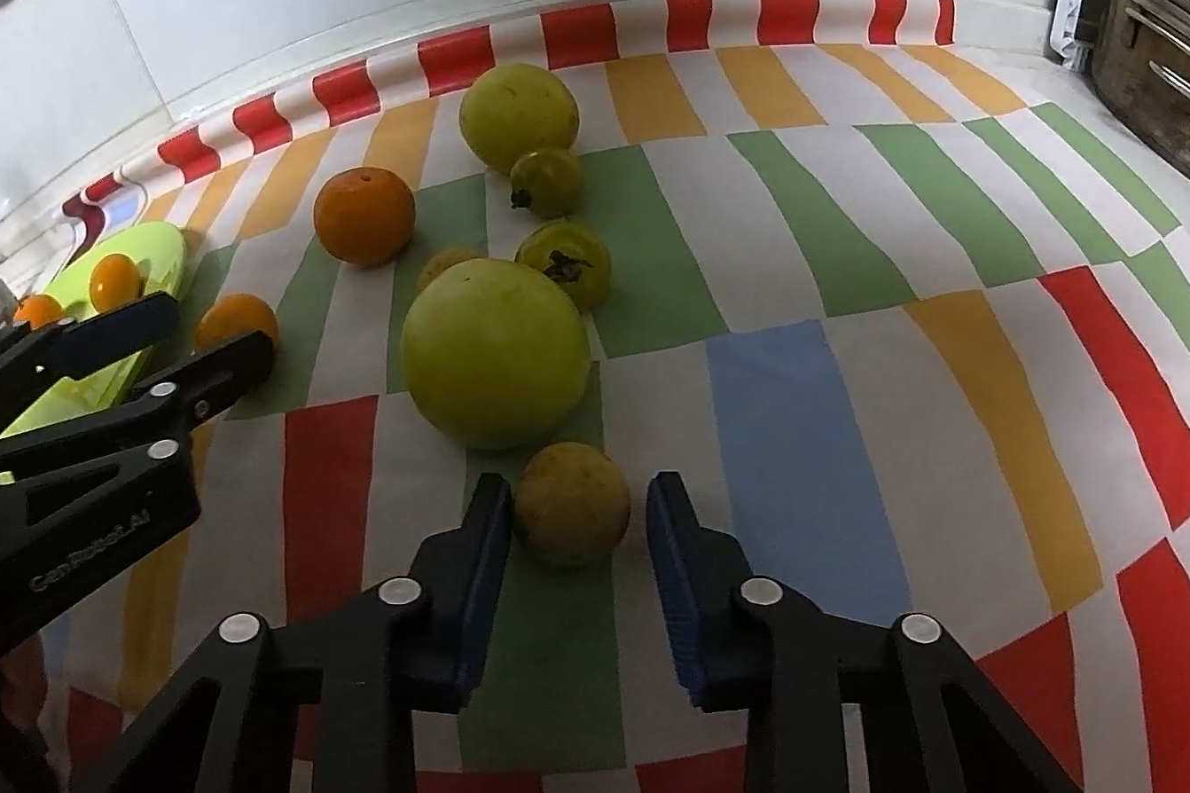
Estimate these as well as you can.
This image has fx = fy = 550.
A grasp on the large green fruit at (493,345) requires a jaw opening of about 4.7 cm.
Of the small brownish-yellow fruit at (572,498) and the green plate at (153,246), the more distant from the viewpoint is the green plate.
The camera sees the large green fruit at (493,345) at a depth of 12.4 cm.
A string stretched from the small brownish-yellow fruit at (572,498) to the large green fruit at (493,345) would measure 3.8 cm.
